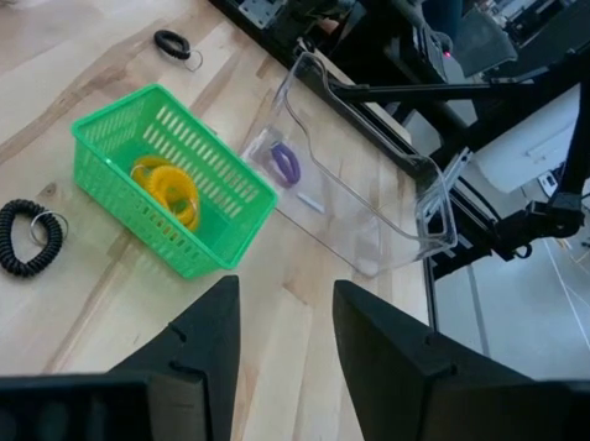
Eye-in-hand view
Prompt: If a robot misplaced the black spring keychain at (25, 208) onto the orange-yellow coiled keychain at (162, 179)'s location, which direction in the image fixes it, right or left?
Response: left

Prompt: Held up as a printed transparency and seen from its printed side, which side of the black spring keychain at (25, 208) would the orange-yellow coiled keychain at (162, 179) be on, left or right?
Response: right

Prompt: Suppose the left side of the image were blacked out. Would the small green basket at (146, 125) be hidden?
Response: yes

